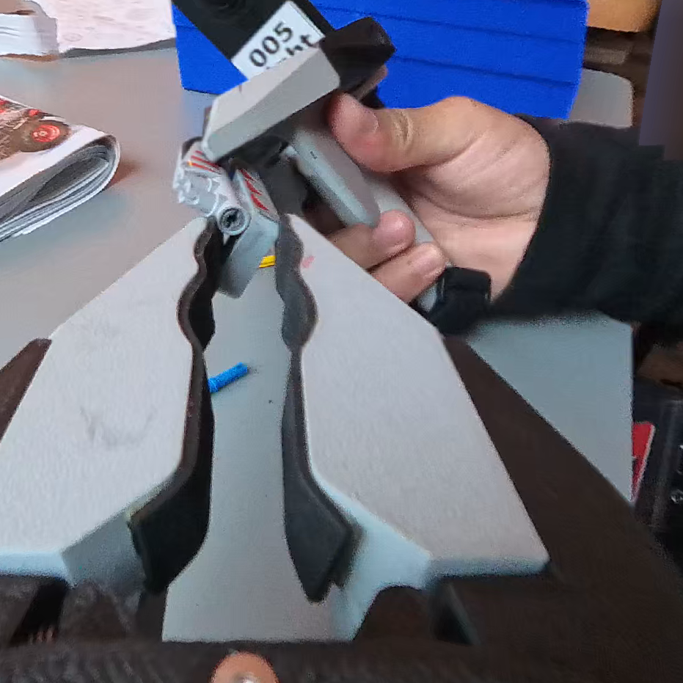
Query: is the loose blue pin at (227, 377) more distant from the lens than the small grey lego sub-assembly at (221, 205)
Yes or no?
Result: Yes
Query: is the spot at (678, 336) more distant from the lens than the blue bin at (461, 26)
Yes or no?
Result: No
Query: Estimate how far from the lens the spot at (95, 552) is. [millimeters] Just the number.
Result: 64
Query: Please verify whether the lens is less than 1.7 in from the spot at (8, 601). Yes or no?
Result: No
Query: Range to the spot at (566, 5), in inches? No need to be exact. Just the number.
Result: 14
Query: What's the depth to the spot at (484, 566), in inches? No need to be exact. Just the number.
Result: 3
